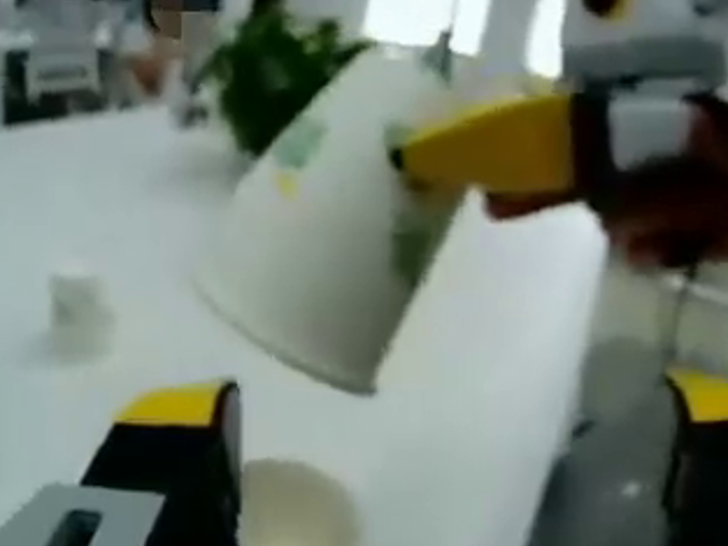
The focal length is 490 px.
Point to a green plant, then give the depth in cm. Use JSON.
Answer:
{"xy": [266, 68], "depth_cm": 71.3}

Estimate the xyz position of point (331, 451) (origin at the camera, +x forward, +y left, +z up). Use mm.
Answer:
(386, 30, -146)

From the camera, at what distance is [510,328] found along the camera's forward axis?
58.2 centimetres

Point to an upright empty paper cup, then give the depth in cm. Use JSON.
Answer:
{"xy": [291, 523], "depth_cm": 21.6}

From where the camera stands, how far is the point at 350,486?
1.164 feet

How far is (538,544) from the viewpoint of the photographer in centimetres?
32.1

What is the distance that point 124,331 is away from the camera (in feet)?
1.516

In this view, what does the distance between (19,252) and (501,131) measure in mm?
629

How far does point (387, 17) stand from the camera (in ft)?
17.200

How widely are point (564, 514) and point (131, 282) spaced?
1.628 ft

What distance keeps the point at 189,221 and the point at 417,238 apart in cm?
63.8

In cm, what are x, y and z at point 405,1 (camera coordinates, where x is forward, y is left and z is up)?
(511.4, -42.5, 313.1)

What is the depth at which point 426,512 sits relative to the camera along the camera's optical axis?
0.341 meters

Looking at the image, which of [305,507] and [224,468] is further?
[305,507]

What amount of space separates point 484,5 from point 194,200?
5224 millimetres

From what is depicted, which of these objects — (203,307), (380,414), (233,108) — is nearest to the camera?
(380,414)

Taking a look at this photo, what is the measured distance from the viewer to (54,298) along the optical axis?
386 mm

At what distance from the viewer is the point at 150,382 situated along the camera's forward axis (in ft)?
1.347

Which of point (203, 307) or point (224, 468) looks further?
point (203, 307)
